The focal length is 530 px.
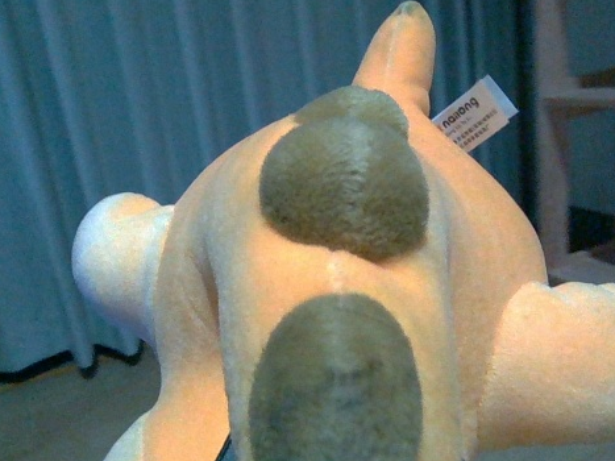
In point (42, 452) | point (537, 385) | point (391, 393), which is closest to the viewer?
point (391, 393)

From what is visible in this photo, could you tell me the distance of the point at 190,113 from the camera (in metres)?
1.20

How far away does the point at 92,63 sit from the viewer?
109.2cm

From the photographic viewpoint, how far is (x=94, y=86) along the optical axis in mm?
1102

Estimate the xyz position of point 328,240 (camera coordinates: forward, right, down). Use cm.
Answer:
(7.4, 0.3, 0.1)

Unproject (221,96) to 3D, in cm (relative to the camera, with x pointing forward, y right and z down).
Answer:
(121.5, -20.1, -31.3)

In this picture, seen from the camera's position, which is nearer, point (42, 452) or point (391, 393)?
point (391, 393)

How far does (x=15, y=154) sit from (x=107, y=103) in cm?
22.5

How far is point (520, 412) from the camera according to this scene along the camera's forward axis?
0.14 metres

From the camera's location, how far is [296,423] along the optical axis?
61mm

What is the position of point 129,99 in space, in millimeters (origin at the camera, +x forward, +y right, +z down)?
(1130, -393, -290)

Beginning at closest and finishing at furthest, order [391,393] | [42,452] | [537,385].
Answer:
[391,393] → [537,385] → [42,452]

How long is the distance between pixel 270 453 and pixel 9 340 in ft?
4.34

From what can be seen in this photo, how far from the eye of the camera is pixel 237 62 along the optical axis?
121.5 cm

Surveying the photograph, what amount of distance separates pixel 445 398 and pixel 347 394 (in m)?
0.02

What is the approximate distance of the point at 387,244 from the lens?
7.5 centimetres

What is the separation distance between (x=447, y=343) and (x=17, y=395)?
1311mm

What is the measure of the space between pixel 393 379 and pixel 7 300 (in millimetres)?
1298

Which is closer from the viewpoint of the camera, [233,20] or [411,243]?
[411,243]

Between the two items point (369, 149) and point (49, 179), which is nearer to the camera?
point (369, 149)

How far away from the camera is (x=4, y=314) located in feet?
3.79

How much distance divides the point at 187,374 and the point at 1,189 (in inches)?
45.67

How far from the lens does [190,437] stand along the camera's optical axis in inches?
4.79
